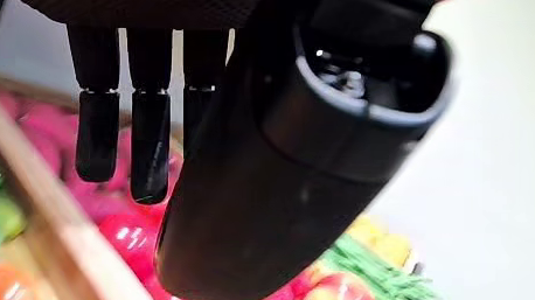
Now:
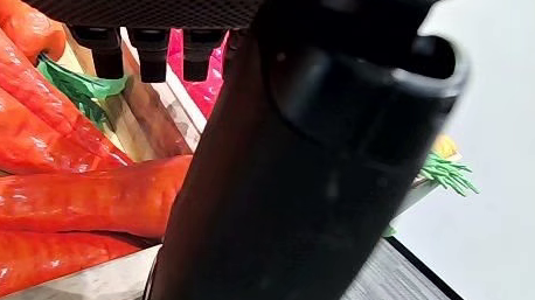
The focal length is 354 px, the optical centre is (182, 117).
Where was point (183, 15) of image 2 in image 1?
on the gripper
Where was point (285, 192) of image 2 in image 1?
on the gripper
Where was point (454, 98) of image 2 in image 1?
on the gripper
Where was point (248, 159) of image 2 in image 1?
on the gripper
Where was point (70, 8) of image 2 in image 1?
on the gripper
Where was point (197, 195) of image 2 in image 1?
on the gripper
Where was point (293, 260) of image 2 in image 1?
on the gripper
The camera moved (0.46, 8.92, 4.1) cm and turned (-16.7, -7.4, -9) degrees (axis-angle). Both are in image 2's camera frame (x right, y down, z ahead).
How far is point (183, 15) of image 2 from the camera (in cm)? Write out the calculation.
Match in image 1: it moves with the camera, so can't triangulate
Estimated depth ≈ 7.4 cm
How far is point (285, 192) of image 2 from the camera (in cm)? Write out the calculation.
Match in image 1: it moves with the camera, so can't triangulate
Estimated depth ≈ 5.4 cm
